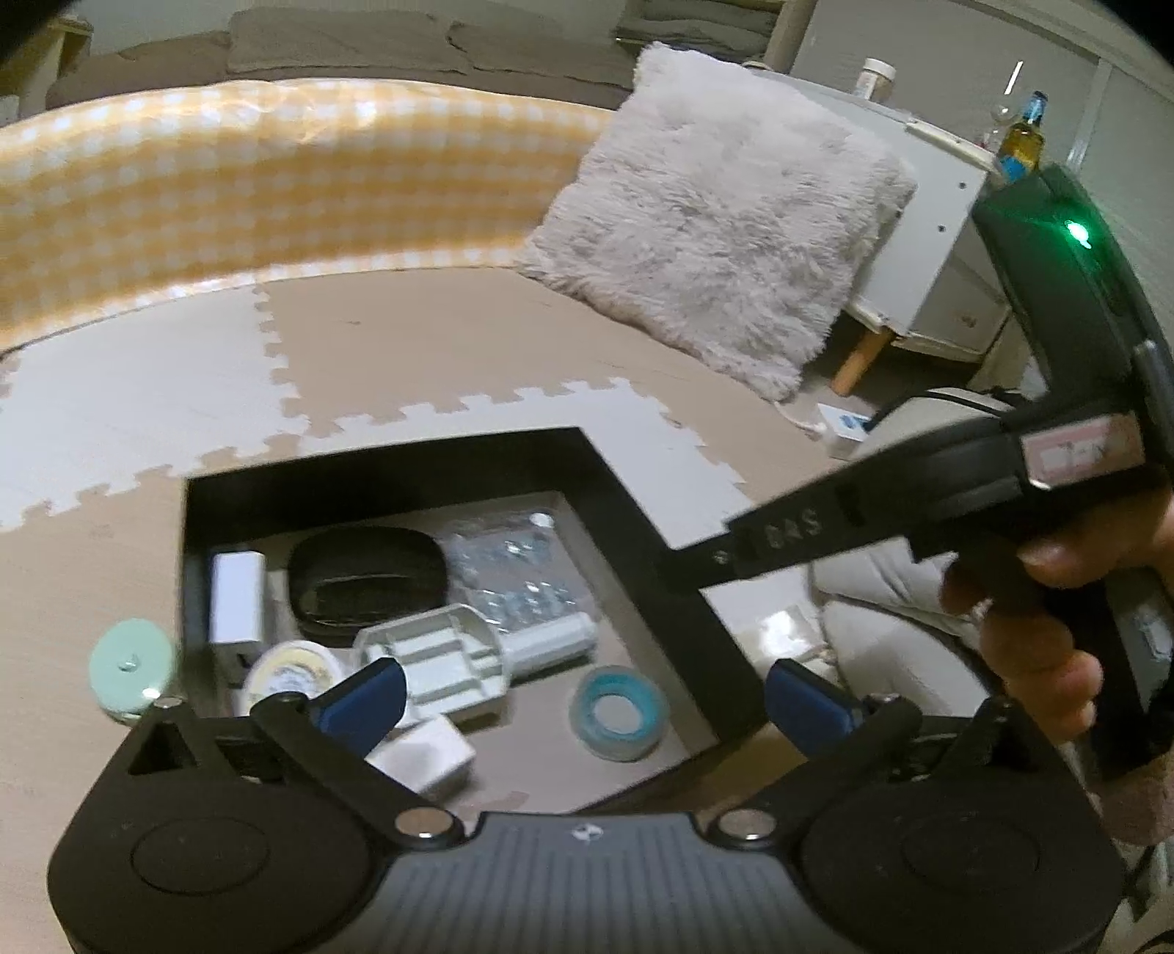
Prompt: The blue tape roll seen at (621,716) is how far from the black open box seen at (621,528) in cm? Reply in plain English.
Response: Taking depth into account, the black open box and the blue tape roll are 8.9 cm apart.

Prompt: Say how far the pale green disc seen at (132,664) is from the white cube seen at (425,759). Measure in cm. Reply in plain English.
Response: In the real scene, the pale green disc and the white cube are separated by 14.6 cm, point to point.

Prompt: Work out which of the white cabinet and the black open box is closer to the camera. Reply in plain English.
Response: Of the black open box and the white cabinet, the one nearer the lens is the black open box.

Prompt: camera to the blue tape roll distance pls
Measure in cm. Reply in plain English.
Response: In this image, the depth of the blue tape roll is roughly 24.4 cm.

